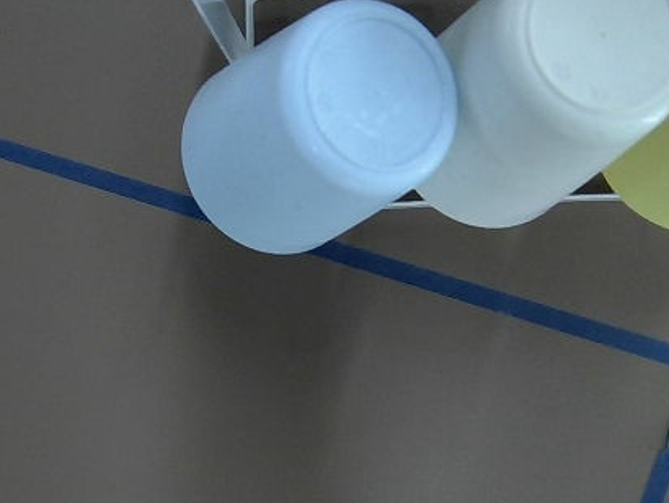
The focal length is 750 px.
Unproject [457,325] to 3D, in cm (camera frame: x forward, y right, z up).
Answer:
(36.9, 6.0, -3.6)

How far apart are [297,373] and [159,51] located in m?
0.176

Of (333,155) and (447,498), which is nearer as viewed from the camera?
(333,155)

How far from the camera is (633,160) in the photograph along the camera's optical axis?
26.6cm

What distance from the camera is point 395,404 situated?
0.370 m

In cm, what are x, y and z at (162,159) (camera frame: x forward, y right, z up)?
(38.0, -8.7, 4.6)

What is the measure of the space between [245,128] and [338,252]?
151 millimetres

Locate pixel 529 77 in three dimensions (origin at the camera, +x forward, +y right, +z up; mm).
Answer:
(210, 52, 47)

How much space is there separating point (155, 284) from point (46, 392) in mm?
81

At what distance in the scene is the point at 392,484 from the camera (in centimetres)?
36.8

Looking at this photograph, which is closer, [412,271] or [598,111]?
[598,111]

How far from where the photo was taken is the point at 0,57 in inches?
15.19

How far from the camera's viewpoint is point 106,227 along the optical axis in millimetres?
380

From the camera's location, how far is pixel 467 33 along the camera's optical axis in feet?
0.756

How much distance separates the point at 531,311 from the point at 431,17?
14.8 cm

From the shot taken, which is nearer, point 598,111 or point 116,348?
point 598,111

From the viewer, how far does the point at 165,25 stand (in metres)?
0.382

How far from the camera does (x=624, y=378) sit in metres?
0.364

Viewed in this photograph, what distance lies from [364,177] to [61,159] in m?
0.226

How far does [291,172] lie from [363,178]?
0.072 ft

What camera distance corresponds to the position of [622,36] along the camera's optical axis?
0.214m
